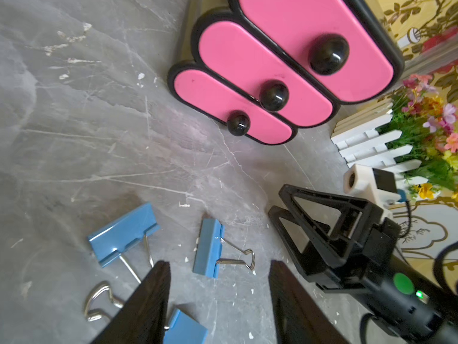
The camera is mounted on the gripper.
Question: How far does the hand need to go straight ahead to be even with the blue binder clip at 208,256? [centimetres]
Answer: 7.4 centimeters

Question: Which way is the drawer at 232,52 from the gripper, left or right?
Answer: right

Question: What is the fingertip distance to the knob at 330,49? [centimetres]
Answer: 17.0 centimeters

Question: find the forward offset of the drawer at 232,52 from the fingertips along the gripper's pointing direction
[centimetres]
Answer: 15.2 centimeters

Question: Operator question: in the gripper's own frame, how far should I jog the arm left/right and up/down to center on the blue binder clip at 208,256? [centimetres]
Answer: left 0.8 centimeters, then down 8.3 centimeters

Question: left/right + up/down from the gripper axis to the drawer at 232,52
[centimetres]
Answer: right 1.5 centimeters, then up 8.5 centimeters

